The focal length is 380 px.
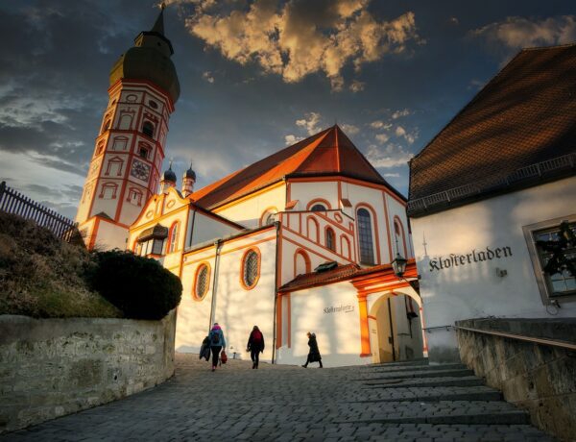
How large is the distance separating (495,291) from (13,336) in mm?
9623

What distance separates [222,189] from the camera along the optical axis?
3170 centimetres

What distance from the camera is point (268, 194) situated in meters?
25.4

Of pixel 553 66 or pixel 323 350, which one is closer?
pixel 553 66

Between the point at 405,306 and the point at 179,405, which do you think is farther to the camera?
the point at 405,306

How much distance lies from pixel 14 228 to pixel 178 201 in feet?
51.6

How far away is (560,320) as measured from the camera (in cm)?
379

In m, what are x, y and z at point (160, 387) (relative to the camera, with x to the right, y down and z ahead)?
(-2.77, 3.63, 8.33)

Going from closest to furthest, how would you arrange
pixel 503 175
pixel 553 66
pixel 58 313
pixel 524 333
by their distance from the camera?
pixel 524 333 < pixel 58 313 < pixel 503 175 < pixel 553 66

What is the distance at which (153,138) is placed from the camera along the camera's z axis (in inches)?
1398

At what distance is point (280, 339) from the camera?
16281mm

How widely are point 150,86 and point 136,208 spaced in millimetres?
12786

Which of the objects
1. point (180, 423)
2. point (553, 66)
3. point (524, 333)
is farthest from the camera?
point (553, 66)

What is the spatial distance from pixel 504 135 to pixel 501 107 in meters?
1.67

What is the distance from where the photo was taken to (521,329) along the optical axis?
4285mm

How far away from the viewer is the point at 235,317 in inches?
709

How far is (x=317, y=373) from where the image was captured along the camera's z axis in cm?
1035

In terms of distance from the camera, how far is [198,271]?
68.1 feet

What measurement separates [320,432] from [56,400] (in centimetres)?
435

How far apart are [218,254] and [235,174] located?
16.4 metres

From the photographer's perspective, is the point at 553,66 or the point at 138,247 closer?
the point at 553,66

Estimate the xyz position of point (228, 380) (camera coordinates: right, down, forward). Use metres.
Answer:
(-1.41, 3.83, 9.16)

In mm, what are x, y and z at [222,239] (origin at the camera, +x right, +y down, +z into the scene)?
(-3450, 982, 20062)
